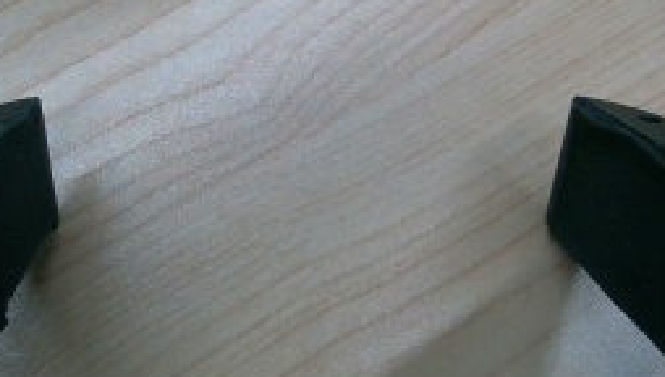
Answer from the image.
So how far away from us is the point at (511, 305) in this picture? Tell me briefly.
The range from the camera to the point at (511, 305) is 4.1 in.
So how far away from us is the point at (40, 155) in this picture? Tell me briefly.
The range from the camera to the point at (40, 155) is 3.2 in.
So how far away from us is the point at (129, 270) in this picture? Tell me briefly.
The range from the camera to the point at (129, 270) is 3.9 in.
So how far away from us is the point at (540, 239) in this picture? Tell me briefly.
The range from the camera to the point at (540, 239) is 4.3 in.
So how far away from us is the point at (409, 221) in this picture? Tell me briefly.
The range from the camera to the point at (409, 221) is 4.2 in.
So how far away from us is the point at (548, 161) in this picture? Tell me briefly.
The range from the camera to the point at (548, 161) is 4.5 in.
